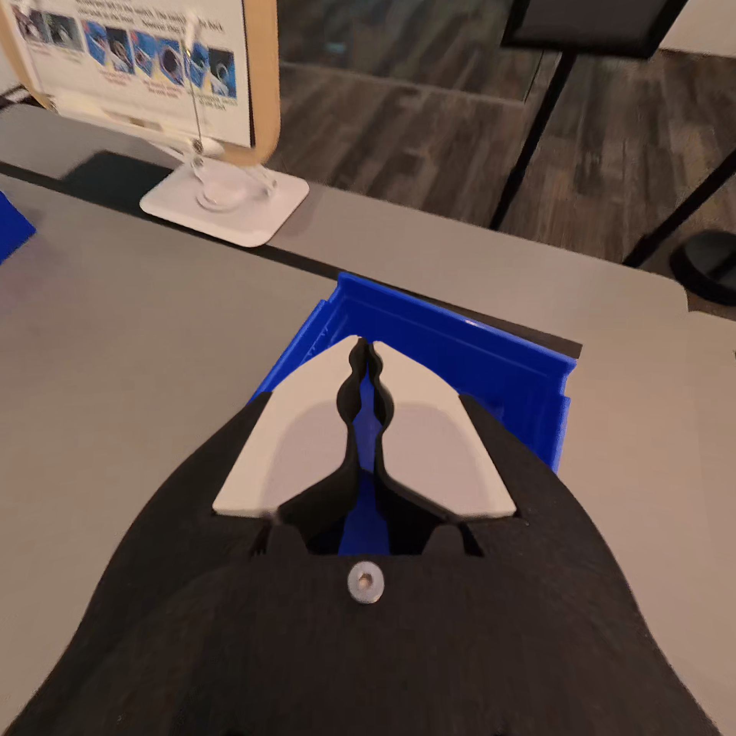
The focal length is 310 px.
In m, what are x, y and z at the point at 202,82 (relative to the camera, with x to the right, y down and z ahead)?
(-0.154, -0.265, 0.286)

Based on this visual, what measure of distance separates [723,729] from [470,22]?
13.857 feet

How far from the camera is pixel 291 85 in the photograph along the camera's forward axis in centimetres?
218.5

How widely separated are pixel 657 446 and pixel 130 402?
0.554 metres

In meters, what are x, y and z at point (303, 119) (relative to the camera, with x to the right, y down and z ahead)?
(-0.409, -1.582, 1.969)

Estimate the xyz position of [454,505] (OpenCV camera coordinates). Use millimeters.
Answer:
(18, 29, 64)

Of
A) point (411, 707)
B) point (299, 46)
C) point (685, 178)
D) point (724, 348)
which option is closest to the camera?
point (411, 707)

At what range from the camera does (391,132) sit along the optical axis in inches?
74.87

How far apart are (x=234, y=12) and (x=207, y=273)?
0.838 feet

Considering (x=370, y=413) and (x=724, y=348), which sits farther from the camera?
(x=724, y=348)

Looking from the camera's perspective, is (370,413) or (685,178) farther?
(685,178)

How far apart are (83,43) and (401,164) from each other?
1.726m

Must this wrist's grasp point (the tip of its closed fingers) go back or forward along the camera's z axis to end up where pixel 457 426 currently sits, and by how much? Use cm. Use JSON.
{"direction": "back", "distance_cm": 5.9}

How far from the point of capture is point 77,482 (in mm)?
296

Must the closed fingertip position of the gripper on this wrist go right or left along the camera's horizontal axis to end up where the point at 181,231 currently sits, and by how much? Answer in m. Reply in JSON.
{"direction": "left", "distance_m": 0.273}

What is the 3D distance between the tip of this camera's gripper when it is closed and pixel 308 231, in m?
0.378

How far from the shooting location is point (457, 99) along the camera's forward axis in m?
2.092

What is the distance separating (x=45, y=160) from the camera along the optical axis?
0.528 meters

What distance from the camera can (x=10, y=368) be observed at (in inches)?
13.77

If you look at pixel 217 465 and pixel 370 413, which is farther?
pixel 370 413

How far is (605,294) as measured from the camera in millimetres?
406

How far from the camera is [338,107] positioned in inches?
80.54

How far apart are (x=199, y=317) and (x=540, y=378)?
0.385 meters

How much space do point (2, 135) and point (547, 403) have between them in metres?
0.976

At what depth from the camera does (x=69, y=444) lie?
1.025 feet

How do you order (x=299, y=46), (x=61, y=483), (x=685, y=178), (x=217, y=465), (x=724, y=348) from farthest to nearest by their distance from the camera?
(x=299, y=46), (x=685, y=178), (x=724, y=348), (x=61, y=483), (x=217, y=465)

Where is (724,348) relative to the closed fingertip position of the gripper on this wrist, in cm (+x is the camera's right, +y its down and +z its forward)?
(46.2, -1.5, 25.7)
